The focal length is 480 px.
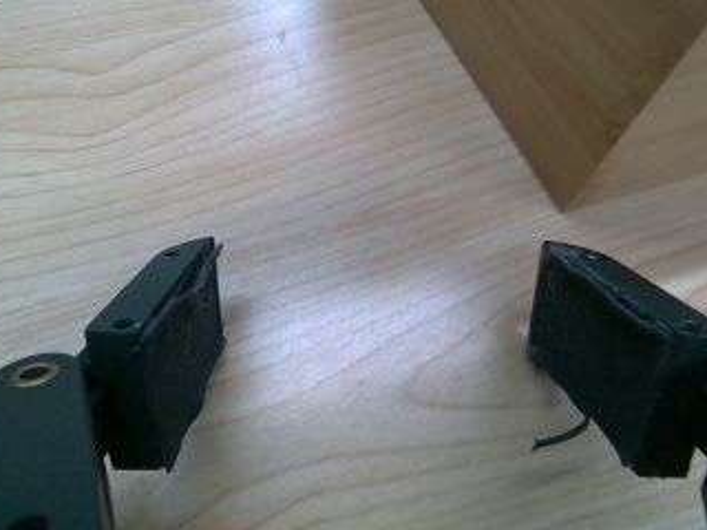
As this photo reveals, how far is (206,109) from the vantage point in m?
0.14

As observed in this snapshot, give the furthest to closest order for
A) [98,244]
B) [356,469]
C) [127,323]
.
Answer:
1. [98,244]
2. [356,469]
3. [127,323]

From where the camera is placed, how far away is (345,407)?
9.9 cm

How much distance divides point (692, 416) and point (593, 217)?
6.8 centimetres

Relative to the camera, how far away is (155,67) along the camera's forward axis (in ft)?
0.47

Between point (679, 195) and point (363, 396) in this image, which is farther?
point (679, 195)

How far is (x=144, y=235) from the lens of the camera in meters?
0.12

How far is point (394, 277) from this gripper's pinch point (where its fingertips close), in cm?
0.6

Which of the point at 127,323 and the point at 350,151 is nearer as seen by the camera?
the point at 127,323

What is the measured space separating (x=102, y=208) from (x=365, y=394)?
80 millimetres

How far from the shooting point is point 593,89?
102 millimetres

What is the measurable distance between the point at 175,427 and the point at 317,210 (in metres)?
0.07

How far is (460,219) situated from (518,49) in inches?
1.75

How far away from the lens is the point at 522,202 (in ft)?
0.41

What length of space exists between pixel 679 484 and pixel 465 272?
0.06m

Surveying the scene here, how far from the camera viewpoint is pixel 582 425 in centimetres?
9.9

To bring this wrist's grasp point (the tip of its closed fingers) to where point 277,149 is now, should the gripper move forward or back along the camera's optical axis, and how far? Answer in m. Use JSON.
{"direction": "forward", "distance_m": 0.018}

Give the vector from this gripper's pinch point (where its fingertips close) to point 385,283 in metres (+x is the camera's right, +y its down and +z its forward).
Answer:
(0.003, 0.002, 0.001)

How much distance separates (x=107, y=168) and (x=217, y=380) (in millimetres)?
67

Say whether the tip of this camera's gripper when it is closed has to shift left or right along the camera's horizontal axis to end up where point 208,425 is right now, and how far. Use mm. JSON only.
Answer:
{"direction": "left", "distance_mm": 34}

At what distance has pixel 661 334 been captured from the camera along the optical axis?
6.3 centimetres

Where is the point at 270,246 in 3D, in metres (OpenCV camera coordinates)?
(-0.020, -0.005, 0.116)

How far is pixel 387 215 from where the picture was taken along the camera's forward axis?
0.398 ft

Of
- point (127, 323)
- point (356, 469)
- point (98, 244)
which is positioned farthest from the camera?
point (98, 244)

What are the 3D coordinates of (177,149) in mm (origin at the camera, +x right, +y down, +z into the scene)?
(-48, -32, 128)

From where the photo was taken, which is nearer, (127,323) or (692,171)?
(127,323)

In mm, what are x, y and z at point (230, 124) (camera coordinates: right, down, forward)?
(-35, -39, 133)
